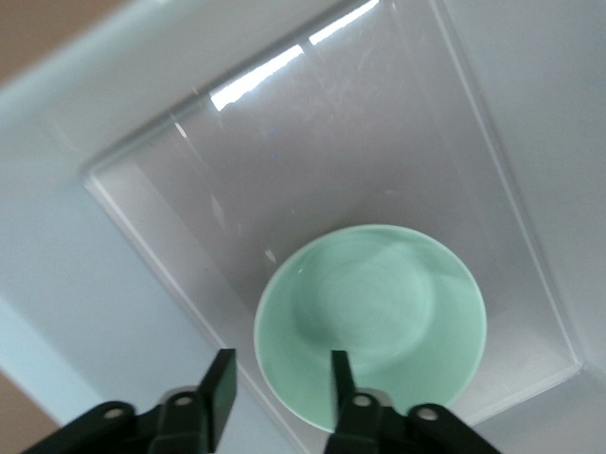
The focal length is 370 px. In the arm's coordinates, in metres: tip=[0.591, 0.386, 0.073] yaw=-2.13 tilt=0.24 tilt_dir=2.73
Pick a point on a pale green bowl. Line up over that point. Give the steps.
Pale green bowl: pixel (382, 293)
Spot straight below the gripper: (285, 293)
Error right in the image ~ 0.063 m
Error up in the image ~ -0.004 m
Image right, in the arm's axes = (cos(yaw), sin(yaw)) = (cos(-2.13), sin(-2.13)) = (-0.531, -0.848)
Image up, in the arm's axes = (-sin(yaw), cos(yaw)) = (0.848, -0.531)
Move = error right * image right + error up * image up = 0.063 * (-0.531, -0.848) + (-0.004) * (0.848, -0.531) = (-0.037, -0.051) m
Goal = tip + move = (0.591, 0.386) + (-0.037, -0.051) = (0.554, 0.335) m
Distance to move = sqrt((-0.037)**2 + (-0.051)**2) = 0.063 m
Lined up before moving (within 0.02 m)? 0.063 >= 0.02, so no
